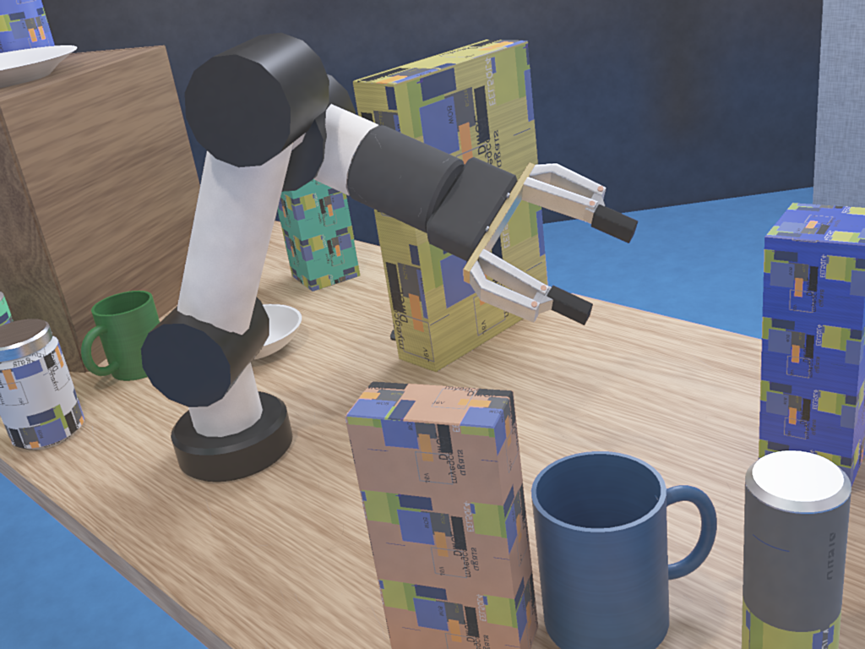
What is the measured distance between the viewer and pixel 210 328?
0.74 metres

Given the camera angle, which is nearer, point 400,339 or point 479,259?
point 479,259

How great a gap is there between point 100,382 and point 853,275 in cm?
76.5

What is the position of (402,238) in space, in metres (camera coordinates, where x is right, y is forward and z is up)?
(-0.029, 0.876, 0.082)

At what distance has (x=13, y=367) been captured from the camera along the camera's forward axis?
0.84 m

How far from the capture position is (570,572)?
538mm

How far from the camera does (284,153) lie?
687 millimetres

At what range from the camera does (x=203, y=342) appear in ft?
2.42

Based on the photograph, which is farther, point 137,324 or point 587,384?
point 137,324

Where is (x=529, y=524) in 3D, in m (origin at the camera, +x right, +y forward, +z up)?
(0.073, 0.690, -0.151)

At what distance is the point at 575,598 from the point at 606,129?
2.90 m

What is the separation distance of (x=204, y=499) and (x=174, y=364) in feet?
0.39

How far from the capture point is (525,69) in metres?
0.92

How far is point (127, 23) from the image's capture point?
3.04 metres

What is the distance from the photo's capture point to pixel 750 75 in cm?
319.6

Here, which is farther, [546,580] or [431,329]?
[431,329]

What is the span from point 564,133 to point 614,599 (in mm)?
2873

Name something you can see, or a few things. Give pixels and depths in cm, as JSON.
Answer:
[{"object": "box", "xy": [445, 515], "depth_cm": 52.5}, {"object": "jar", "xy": [35, 387], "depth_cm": 85.9}]
